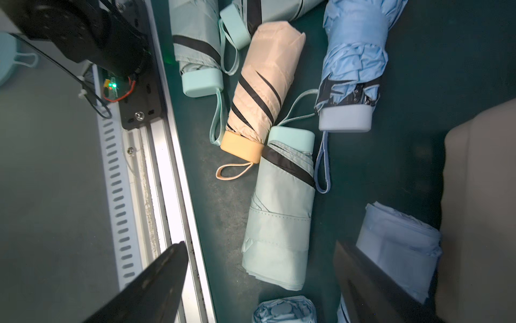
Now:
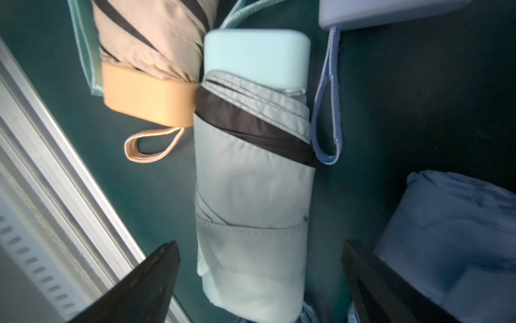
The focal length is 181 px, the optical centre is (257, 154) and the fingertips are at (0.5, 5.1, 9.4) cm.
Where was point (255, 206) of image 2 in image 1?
[284, 203]
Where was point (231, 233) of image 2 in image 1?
[270, 217]
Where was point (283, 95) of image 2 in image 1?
[302, 153]
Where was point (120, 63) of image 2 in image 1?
[236, 132]
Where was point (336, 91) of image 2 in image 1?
[326, 157]
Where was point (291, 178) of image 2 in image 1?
[303, 190]
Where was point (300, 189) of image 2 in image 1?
[307, 197]
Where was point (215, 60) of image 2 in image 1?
[274, 136]
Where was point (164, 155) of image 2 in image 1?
[237, 177]
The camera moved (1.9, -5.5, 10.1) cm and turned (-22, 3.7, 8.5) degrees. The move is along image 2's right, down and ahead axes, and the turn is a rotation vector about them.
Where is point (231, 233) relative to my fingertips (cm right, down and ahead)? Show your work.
Match in image 1: (270, 217)
Lens distortion: small
Without the rotation = (270, 217) rotated by (22, -3.7, -8.5) degrees = (261, 144)
Disparity in y = 144 − 233 = -89 px
Pixels from centre = 144 − 154 = -10 px
Depth = (focal length × move down − pixels from centre × move ahead) ÷ disparity = (181 × (-5.5) − (-10) × 10.1) ÷ (-89) = (-995.5 − (-101)) ÷ (-89) = -894.5 ÷ (-89) = 10.1 cm
Right of the camera ≈ -1.4 cm
Down from the camera ≈ 4.1 cm
From the fingertips = (right, down, depth) − fingertips = (-1.4, 4.1, 10.1) − (0.5, 5.1, 9.4) = (-1.9, -1.0, 0.7) cm
Between the fingers? maybe
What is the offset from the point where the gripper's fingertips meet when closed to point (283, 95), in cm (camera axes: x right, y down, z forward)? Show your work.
Match in image 1: (302, 153)
Lens distortion: small, but non-square pixels can throw off triangulation
Estimated depth ≈ 8.1 cm
Right of the camera ≈ 1.2 cm
Down from the camera ≈ -2.4 cm
From the fingertips = (right, down, depth) − fingertips = (1.2, -2.4, 8.1) − (0.5, 5.1, 9.4) = (0.7, -7.5, -1.3) cm
Between the fingers? no
